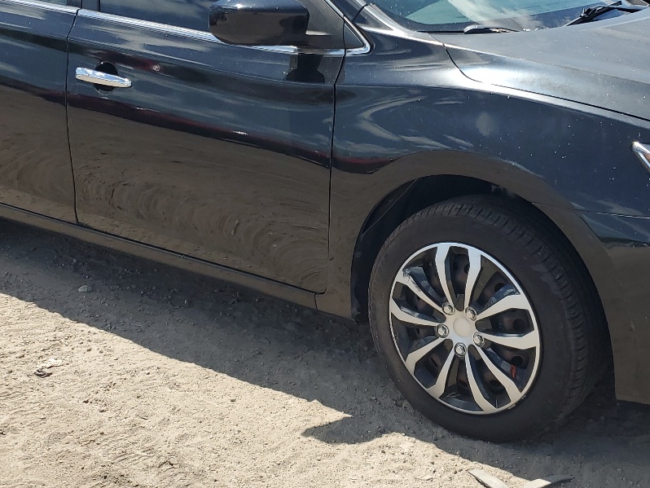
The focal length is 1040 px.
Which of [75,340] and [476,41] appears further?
[75,340]

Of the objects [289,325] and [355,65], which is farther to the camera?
[289,325]

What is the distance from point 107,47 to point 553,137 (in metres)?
1.80

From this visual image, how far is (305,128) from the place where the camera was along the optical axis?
3.31m

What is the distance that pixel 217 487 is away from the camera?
3.07 meters

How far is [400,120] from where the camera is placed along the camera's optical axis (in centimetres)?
309

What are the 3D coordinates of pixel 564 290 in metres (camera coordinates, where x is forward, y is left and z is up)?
(2.85, -0.66, -0.13)

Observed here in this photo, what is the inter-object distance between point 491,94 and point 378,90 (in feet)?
1.25

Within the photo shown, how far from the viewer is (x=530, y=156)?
2.84 metres

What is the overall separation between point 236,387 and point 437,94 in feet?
4.24

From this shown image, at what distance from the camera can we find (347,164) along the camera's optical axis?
3.23 meters

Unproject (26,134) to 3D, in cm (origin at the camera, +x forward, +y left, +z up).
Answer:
(421, 119, 44)

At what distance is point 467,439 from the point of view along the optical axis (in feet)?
10.6

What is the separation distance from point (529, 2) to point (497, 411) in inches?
57.3

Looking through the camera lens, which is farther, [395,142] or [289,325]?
[289,325]

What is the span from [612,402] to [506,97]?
3.85 feet

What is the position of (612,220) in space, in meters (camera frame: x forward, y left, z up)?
(2.73, -0.76, 0.06)

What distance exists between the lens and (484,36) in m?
3.20

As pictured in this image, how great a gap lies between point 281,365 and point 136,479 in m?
0.83

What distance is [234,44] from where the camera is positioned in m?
3.28

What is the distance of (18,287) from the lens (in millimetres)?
4620
